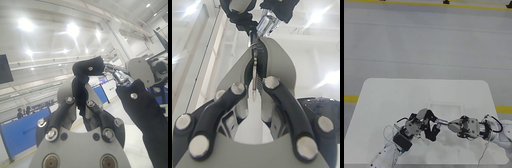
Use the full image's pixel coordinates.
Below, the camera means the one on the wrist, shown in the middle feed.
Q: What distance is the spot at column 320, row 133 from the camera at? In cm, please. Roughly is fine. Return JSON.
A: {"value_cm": 7}
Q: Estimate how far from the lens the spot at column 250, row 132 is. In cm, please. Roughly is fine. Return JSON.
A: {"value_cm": 338}
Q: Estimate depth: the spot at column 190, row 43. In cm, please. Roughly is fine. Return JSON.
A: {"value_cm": 390}
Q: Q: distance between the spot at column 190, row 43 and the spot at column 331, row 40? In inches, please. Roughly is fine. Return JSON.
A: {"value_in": 148}
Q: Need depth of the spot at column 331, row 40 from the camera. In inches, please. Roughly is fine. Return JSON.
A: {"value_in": 143}
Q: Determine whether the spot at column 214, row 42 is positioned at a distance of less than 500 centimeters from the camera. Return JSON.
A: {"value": true}
